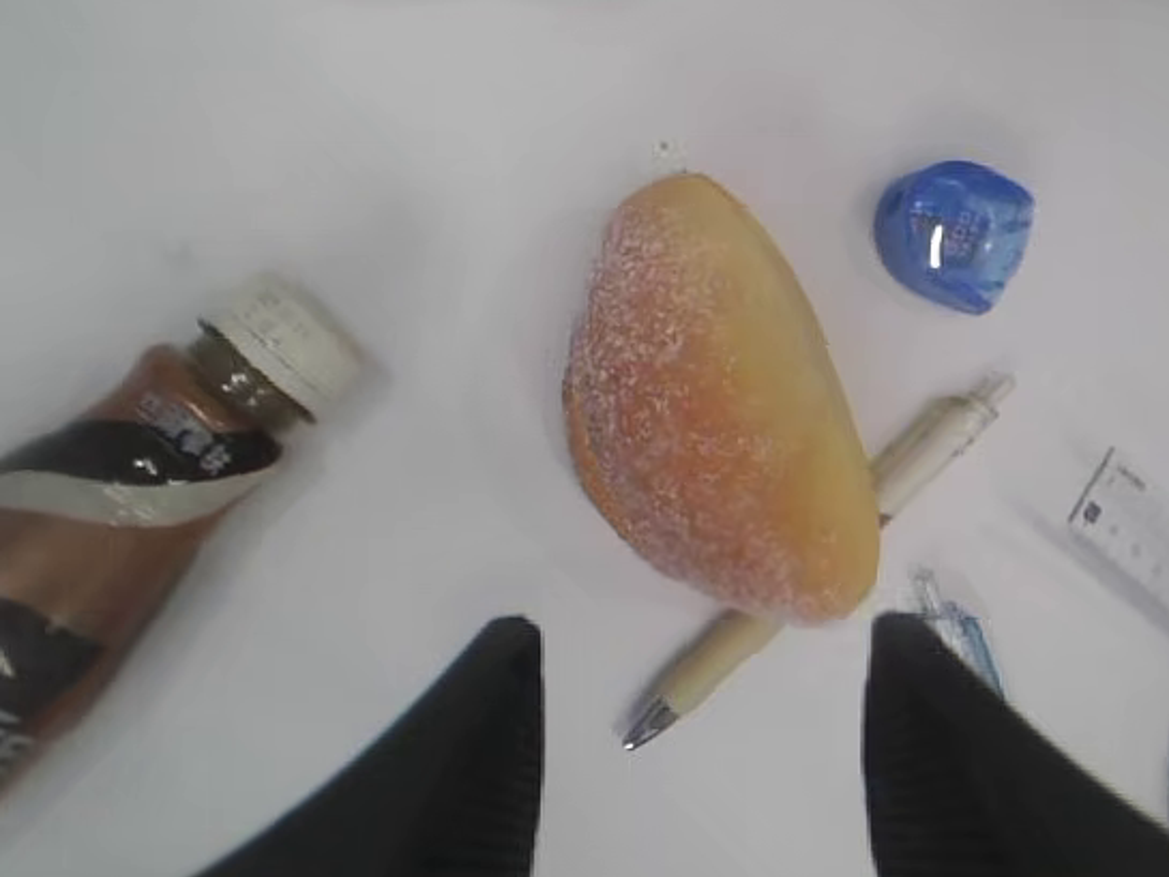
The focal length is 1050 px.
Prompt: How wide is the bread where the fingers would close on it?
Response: approximately 0.068 m

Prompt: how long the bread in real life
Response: approximately 0.100 m

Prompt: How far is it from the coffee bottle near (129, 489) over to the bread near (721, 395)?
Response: approximately 0.119 m

